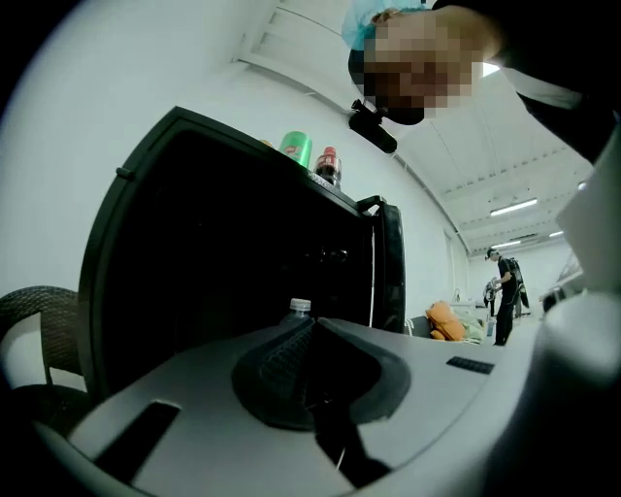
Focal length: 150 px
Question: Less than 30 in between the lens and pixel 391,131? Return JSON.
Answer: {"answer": false}

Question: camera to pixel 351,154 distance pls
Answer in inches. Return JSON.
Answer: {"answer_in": 48.1}

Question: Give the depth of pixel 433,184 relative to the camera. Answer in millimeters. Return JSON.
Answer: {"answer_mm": 1992}

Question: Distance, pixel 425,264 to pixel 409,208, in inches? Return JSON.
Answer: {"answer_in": 29.1}

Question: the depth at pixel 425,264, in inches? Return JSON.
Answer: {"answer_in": 62.6}

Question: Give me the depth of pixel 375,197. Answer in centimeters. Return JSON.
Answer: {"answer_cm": 26.3}

